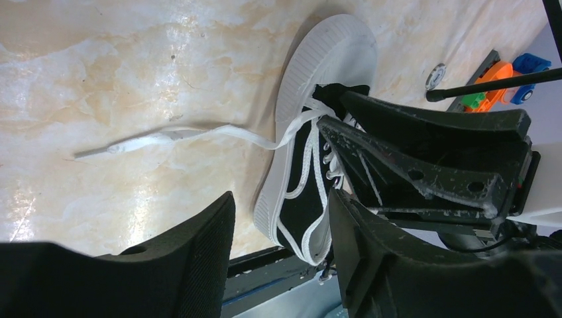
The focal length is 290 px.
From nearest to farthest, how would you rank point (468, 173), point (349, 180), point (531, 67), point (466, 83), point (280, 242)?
point (468, 173), point (349, 180), point (280, 242), point (466, 83), point (531, 67)

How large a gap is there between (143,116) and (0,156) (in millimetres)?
77

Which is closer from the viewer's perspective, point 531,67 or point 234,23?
point 234,23

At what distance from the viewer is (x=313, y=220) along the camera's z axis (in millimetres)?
272

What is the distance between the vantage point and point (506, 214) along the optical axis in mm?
153

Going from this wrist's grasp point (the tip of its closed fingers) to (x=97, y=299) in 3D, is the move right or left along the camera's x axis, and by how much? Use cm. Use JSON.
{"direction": "left", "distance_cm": 2.7}

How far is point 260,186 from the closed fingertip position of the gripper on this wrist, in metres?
0.175

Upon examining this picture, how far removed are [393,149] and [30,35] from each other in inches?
8.23

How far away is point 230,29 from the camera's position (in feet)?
0.638

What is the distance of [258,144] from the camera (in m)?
0.279

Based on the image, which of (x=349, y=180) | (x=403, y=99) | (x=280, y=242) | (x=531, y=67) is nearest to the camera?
(x=349, y=180)

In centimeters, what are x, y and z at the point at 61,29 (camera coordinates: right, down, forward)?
(-11.3, -6.5, 14.2)

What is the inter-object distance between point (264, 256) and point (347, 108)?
0.292 meters

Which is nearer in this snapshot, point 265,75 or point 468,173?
point 468,173

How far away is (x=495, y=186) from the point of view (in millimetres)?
149

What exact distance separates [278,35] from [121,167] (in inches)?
5.99

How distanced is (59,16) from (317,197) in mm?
216

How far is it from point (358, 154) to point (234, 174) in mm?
127

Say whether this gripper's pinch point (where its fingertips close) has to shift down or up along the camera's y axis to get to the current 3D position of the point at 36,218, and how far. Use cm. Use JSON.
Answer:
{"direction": "down", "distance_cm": 2.1}

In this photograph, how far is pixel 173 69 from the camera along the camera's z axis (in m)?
0.187

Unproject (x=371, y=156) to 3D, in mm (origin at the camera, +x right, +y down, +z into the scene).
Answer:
(62, -2, 208)

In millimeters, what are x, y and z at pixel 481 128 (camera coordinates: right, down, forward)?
(122, -19, 177)

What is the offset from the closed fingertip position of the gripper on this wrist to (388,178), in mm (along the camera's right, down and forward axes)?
(75, -5, 60)

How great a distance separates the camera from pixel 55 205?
19.3 cm

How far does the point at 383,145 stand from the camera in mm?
193

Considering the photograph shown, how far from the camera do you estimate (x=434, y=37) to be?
0.354 m
